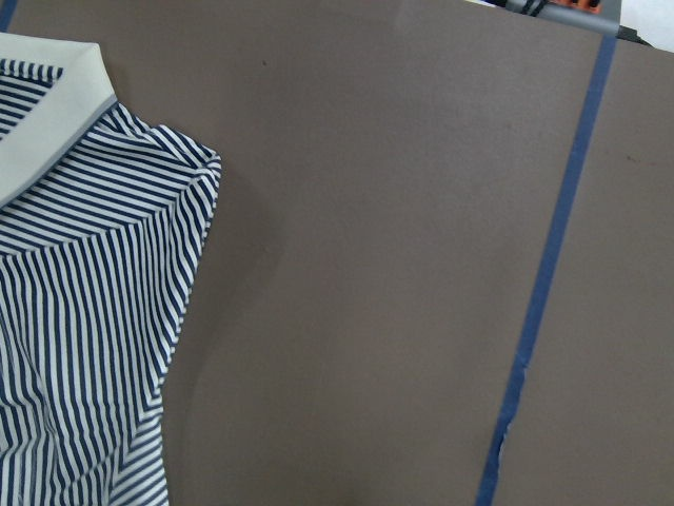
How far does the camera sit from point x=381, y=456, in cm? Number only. 29.8
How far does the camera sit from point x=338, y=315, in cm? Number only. 30.8
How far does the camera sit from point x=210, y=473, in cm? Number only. 30.1
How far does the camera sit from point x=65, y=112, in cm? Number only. 32.0
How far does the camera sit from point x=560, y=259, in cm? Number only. 30.8
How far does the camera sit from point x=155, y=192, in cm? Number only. 31.9
